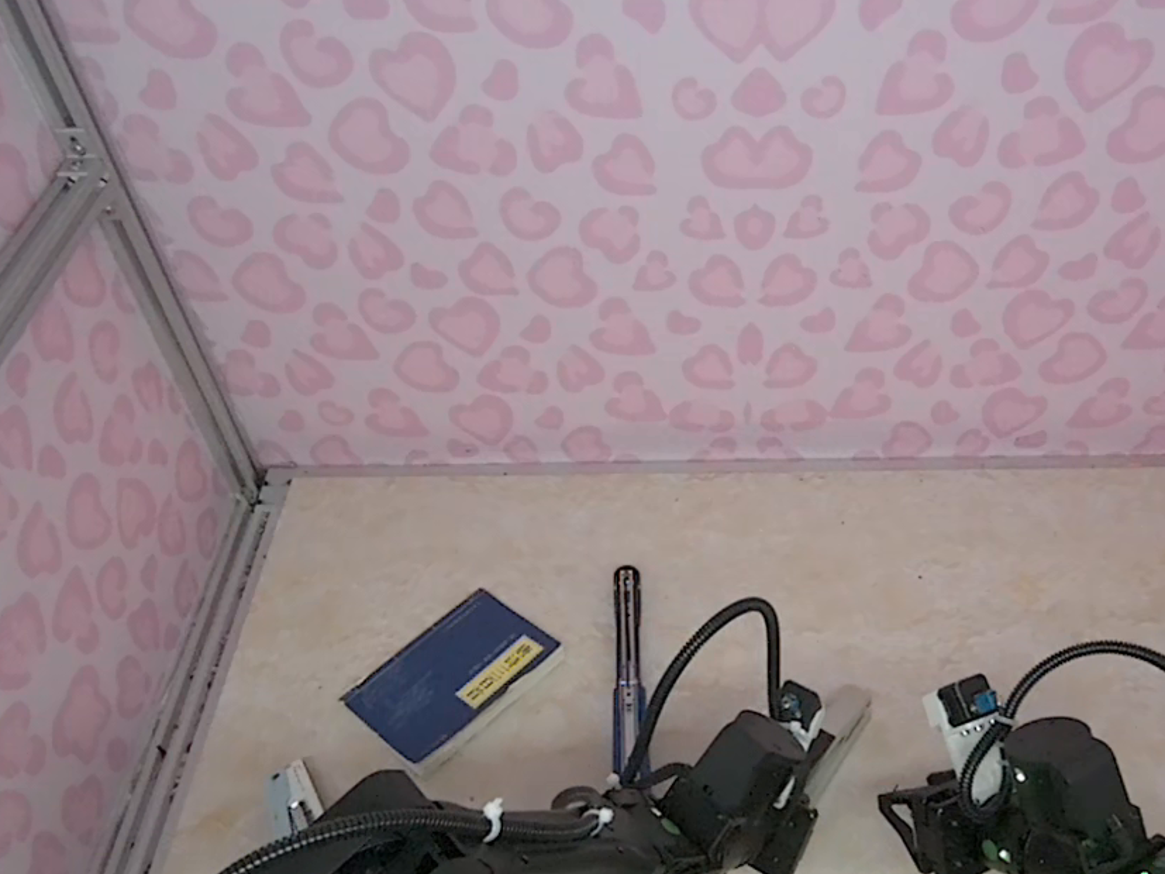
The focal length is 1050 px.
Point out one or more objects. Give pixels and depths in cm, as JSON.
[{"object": "aluminium diagonal frame bar", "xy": [64, 214], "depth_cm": 87.6}]
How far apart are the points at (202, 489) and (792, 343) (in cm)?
67.7
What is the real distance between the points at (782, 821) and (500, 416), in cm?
60.6
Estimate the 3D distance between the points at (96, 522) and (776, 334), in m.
0.692
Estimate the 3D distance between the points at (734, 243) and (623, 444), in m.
0.294
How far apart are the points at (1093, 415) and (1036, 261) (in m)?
0.230
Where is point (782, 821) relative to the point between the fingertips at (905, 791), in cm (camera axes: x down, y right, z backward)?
1.0, -10.7, 5.7
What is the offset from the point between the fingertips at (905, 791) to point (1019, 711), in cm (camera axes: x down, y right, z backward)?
-8.4, 6.0, 11.5
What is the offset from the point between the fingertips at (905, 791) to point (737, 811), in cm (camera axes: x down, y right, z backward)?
-2.0, -14.6, 15.3
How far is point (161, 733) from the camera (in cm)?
106.0
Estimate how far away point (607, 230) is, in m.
1.032
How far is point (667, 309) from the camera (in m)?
1.105
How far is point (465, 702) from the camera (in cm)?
100.9
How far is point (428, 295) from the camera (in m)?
1.082
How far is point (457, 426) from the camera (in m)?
1.219
